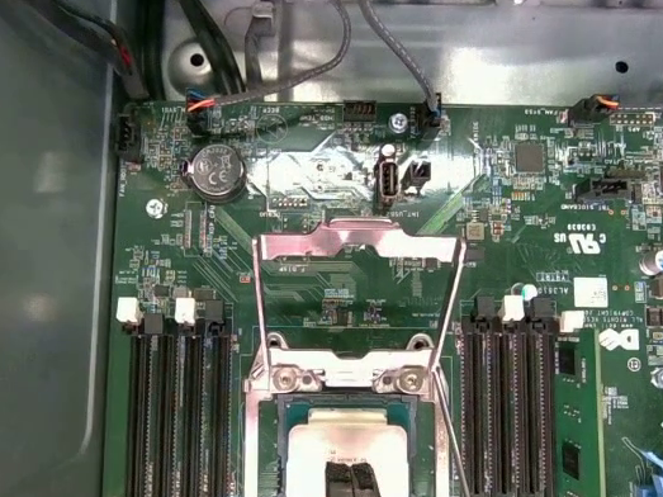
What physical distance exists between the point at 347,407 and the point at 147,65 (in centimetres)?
16.7

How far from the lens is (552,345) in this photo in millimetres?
184

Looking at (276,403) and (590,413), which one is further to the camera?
(276,403)

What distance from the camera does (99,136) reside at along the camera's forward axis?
188 millimetres

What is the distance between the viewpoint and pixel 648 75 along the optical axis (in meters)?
0.22

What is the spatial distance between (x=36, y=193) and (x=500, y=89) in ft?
0.60

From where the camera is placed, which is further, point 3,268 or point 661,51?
point 661,51

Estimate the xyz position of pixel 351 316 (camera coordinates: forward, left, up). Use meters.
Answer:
(0.191, -0.008, -0.026)

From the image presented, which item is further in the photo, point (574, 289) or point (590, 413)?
point (574, 289)

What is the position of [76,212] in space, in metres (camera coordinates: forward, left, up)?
(0.171, 0.088, 0.012)

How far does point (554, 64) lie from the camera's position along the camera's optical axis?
223mm

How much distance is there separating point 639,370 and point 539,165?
0.289 feet

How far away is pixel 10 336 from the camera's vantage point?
13.3 centimetres

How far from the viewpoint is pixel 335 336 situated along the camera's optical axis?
189 millimetres

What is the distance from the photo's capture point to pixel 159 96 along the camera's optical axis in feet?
0.71

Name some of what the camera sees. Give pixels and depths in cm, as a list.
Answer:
- cpu cover (361,235): 14.0 cm

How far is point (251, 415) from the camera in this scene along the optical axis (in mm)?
182
